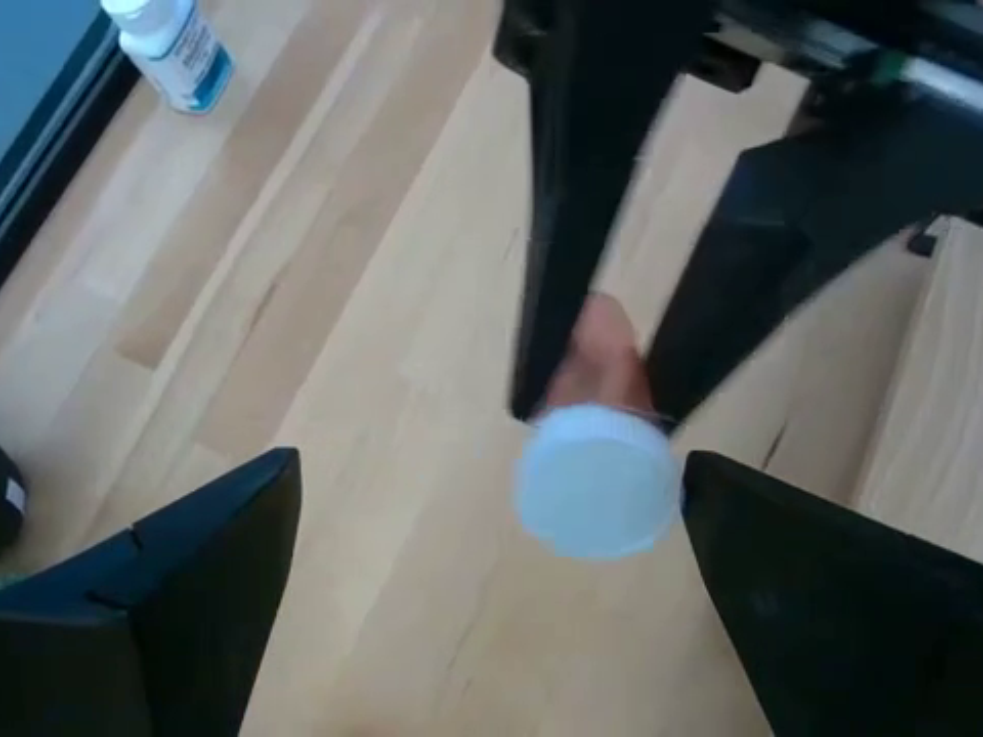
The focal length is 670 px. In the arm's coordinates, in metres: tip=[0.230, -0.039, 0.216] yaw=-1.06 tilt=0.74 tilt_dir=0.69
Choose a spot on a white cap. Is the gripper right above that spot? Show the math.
White cap: at (599, 494)
Spot straight below the gripper: (530, 587)
Offset right in the picture ≈ 0.017 m
Offset up in the picture ≈ -0.002 m
Picture right, in the arm's axes = (cos(yaw), sin(yaw)) = (cos(-1.06), sin(-1.06)) = (0.489, -0.872)
Picture up, in the arm's axes = (-sin(yaw), cos(yaw)) = (0.872, 0.489)
Move = offset right · picture right + offset up · picture up = 0.017 · (0.489, -0.872) + (-0.002) · (0.872, 0.489) = (0.007, -0.016) m
New position = tip + move = (0.230, -0.039) + (0.007, -0.016) = (0.237, -0.055) m
Distance to move = √(0.007² + (-0.016)²) = 0.017 m
Lined up (within 0.02 m)? 0.017 < 0.02, so yes
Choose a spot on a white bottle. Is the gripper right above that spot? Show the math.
White bottle: at (171, 44)
Spot straight below the gripper: (530, 587)
Offset right in the picture ≈ -0.201 m
Offset up in the picture ≈ 0.324 m
Picture right, in the arm's axes = (cos(yaw), sin(yaw)) = (cos(-1.06), sin(-1.06)) = (0.489, -0.872)
Picture up, in the arm's axes = (-sin(yaw), cos(yaw)) = (0.872, 0.489)
Move = offset right · picture right + offset up · picture up = -0.201 · (0.489, -0.872) + 0.324 · (0.872, 0.489) = (0.184, 0.334) m
New position = tip + move = (0.230, -0.039) + (0.184, 0.334) = (0.414, 0.295) m
Distance to move = √(0.184² + 0.334²) = 0.381 m
Lined up (within 0.02 m)? 0.381 ≥ 0.02, so no
